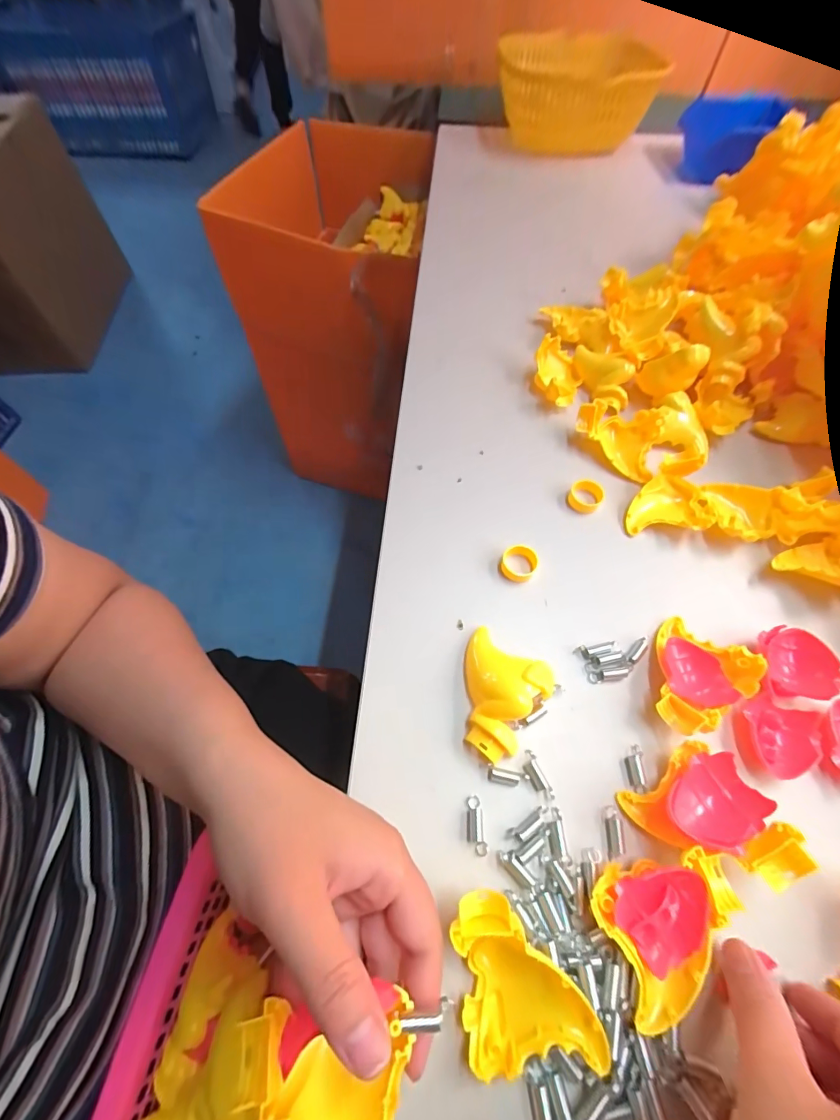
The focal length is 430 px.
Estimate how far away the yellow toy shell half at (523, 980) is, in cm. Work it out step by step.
Edge pixels: (490, 890), (490, 1083)
True span ≈ 8.9 cm
Span in the image = 1083 − 890 = 193 px
Distance = focal length × true span ÷ span in the image = 430 × 8.9 ÷ 193 = 19.8 cm
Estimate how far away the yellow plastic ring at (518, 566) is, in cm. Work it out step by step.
Edge pixels: (498, 563), (538, 563)
True span ≈ 2.9 cm
Span in the image = 538 − 498 = 40 px
Distance = focal length × true span ÷ span in the image = 430 × 2.9 ÷ 40 = 31.2 cm
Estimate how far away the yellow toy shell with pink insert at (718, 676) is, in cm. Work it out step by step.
Edge pixels: (679, 619), (679, 733)
True span ≈ 6.9 cm
Span in the image = 733 − 619 = 114 px
Distance = focal length × true span ÷ span in the image = 430 × 6.9 ÷ 114 = 26.0 cm
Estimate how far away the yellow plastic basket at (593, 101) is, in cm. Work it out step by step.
Edge pixels: (499, 72), (670, 72)
True span ≈ 25.4 cm
Span in the image = 670 − 499 = 171 px
Distance = focal length × true span ÷ span in the image = 430 × 25.4 ÷ 171 = 63.9 cm
